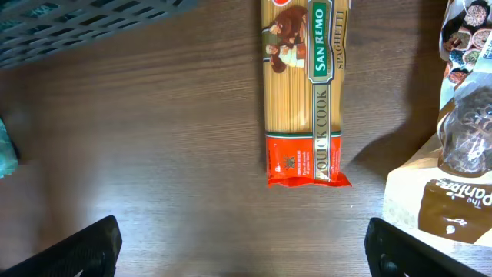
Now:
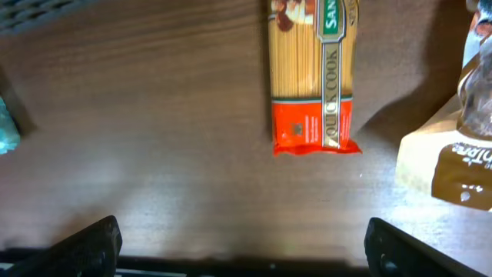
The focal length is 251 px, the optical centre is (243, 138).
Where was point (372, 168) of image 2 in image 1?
[362, 200]
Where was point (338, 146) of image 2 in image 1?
[329, 179]
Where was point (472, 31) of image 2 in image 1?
[446, 78]
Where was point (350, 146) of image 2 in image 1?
[340, 179]
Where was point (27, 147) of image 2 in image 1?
[25, 172]
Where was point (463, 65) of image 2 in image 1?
[441, 108]
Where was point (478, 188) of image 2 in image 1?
[462, 222]
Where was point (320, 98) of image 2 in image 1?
[311, 133]
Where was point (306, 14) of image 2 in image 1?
[297, 58]
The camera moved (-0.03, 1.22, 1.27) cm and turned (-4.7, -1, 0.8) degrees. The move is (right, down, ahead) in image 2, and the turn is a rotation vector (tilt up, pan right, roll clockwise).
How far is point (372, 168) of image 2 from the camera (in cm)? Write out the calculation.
Match in image 1: (362, 200)
Lens distortion: small
With the camera's turn undone = (362, 200) rotated by (4.7, 1, -0.8) degrees = (366, 177)
Shift in y = 177 − 168 = 9 px, too small to triangulate
Depth by eye ≈ 27.8 cm
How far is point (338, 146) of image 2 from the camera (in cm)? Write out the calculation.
Match in image 1: (329, 179)
Lens distortion: small
With the camera's turn undone = (329, 179) rotated by (4.7, 1, -0.8) degrees = (333, 157)
Shift in y = 157 − 146 = 11 px
Pixels from centre = 157 − 138 = 19 px
Depth = (focal length × move down − pixels from centre × move ahead) / shift = (251 × 1.22 − 19 × 1.27) / 11 = (306.22 − 24.13) / 11 = 282.09 / 11 = 25.6 cm
